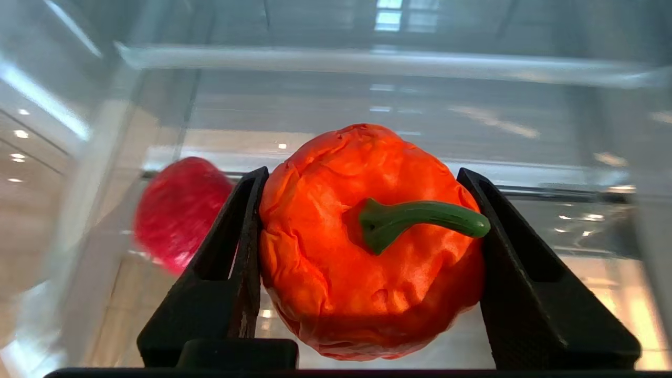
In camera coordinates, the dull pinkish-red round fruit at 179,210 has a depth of 0.218 meters.
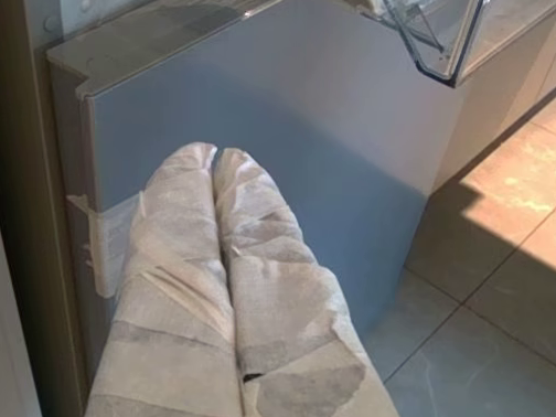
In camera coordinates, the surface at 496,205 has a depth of 1.553 meters.
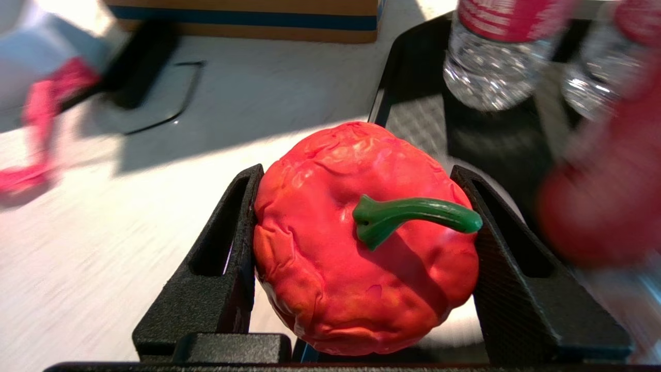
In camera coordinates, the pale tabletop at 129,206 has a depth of 0.257 meters.
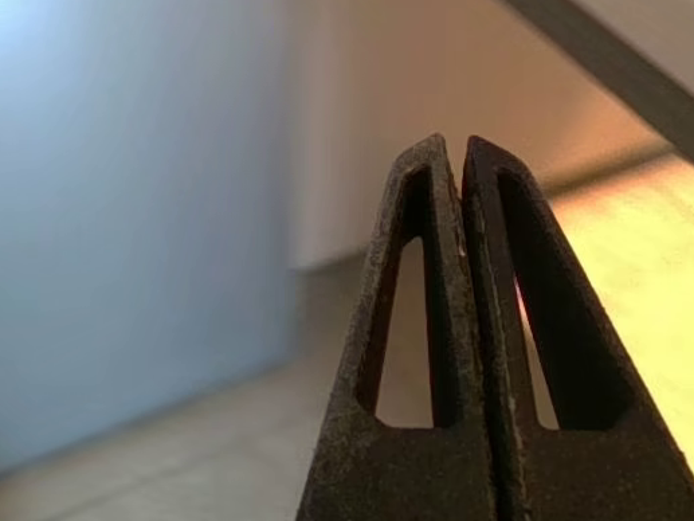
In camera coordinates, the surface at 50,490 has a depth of 1.086 meters.
